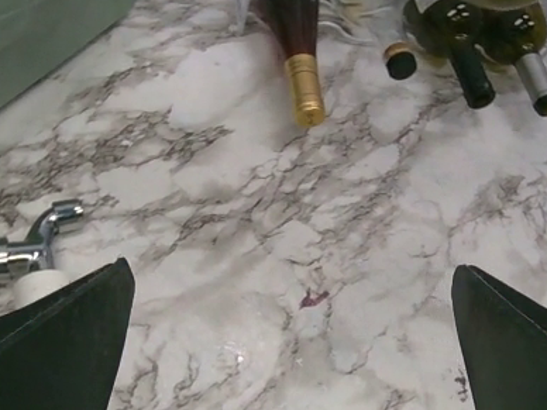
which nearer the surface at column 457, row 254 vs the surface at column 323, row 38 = surface at column 457, row 254
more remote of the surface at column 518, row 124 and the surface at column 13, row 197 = surface at column 518, row 124
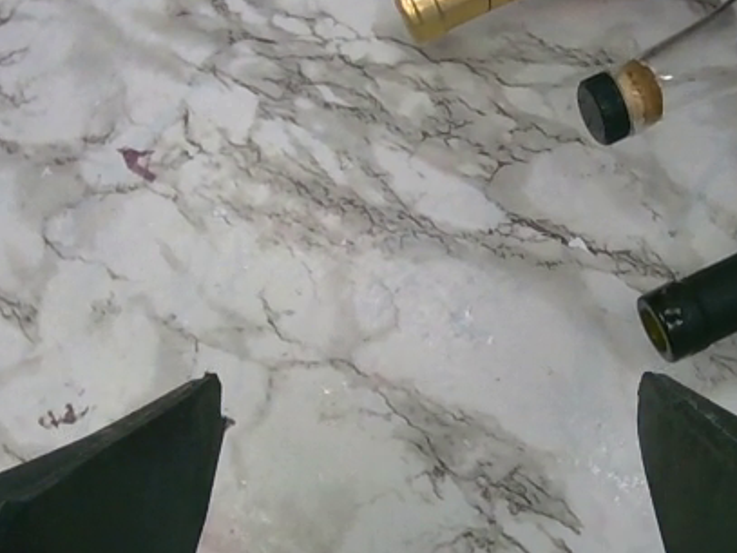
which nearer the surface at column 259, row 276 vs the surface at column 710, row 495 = surface at column 710, row 495
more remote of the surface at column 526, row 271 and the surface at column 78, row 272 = surface at column 78, row 272
